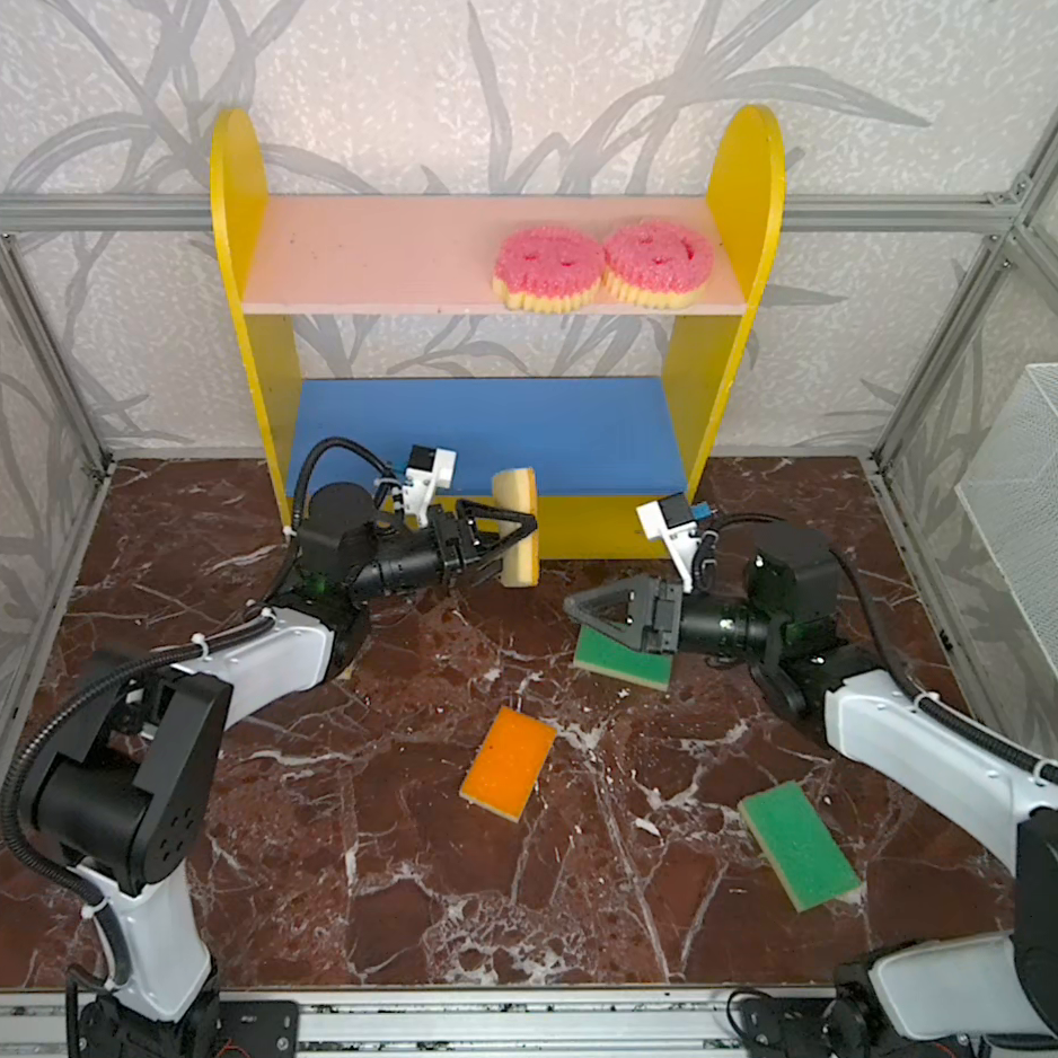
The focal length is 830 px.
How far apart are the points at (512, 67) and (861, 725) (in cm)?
71.7
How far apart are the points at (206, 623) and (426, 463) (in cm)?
41.1
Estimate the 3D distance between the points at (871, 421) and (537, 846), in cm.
80.9
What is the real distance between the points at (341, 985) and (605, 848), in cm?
29.5
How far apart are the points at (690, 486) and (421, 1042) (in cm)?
65.9
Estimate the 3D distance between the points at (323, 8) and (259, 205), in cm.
20.7
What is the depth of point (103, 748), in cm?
52.7
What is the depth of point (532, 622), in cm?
105.9
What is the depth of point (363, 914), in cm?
83.2
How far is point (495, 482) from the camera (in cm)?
84.8
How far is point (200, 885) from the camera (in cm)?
84.9
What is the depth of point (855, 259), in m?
1.04
